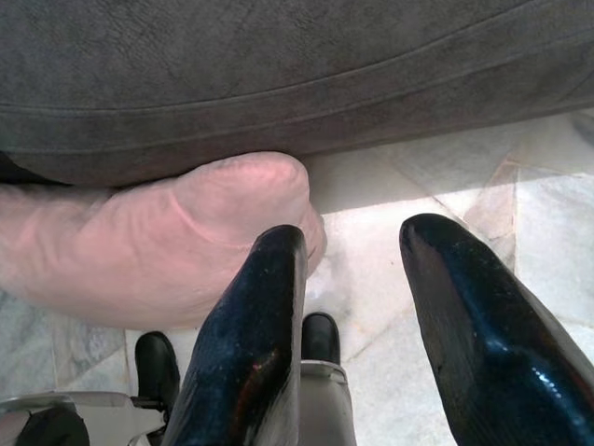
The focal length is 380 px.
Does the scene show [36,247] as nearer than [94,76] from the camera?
No

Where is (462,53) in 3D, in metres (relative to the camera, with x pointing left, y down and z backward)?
(-0.131, -0.135, -0.292)

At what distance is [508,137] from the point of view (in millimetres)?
656

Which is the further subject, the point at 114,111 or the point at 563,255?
the point at 563,255

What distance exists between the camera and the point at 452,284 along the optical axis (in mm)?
67

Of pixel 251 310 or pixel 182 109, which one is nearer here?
pixel 251 310

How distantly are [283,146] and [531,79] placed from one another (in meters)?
0.244

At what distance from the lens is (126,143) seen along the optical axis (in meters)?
0.310

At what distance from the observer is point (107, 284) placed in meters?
0.414

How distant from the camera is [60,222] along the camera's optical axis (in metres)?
0.406

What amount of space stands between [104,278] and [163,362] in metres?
0.302

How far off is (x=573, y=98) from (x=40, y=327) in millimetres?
915

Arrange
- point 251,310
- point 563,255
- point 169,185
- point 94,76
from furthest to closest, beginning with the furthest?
point 563,255 → point 169,185 → point 94,76 → point 251,310

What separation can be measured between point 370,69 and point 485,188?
46.1 cm

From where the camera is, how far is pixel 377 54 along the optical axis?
27.9cm

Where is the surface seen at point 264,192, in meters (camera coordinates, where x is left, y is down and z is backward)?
(0.033, -0.031, -0.378)

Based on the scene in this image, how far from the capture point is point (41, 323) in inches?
27.71

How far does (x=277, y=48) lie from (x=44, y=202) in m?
0.324

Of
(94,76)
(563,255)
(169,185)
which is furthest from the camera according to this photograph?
(563,255)

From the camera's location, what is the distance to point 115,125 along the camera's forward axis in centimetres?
29.3

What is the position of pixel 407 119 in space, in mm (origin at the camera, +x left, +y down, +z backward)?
(-111, -105, -375)

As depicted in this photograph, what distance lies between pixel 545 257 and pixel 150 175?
2.133 ft

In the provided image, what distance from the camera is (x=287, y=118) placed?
320 mm
